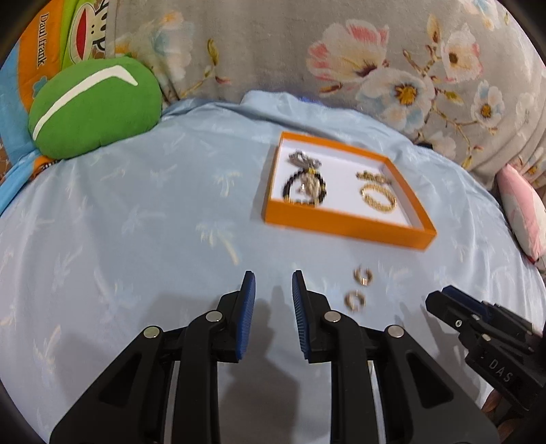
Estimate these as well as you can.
How far away does the orange tray seen at 345,224 sit from the point where this was shot? [inches] Tell me briefly.
Answer:
7.8 in, roughly.
How far from the orange tray seen at 345,224 is the grey floral quilt seen at 341,51? [inches] Tell me briefly.
Answer:
Around 15.9 in, point to point.
Please tell me the depth of the surface at 407,355 as seen from the camera. [inches] Tell me briefly.
Answer:
Depth: 2.0 in.
What's the distance from my viewpoint to the grey floral quilt seen at 341,51? [inches] Tell me briefly.
Answer:
It's about 12.9 in away.
i need the depth for the surface at 383,225
[inches] Tell me briefly.
Answer:
Roughly 7.6 in from the viewpoint.
What's the distance from my viewpoint to the surface at 311,178? [inches] Tell me briefly.
Answer:
Approximately 10.5 in.
Where along the depth axis is the surface at 338,123, counting from the camera? [inches] Tell me briefly.
Answer:
About 16.0 in.
What distance is the surface at 317,49 from the camera at? [inches] Tell me briefly.
Answer:
I'd say 13.2 in.
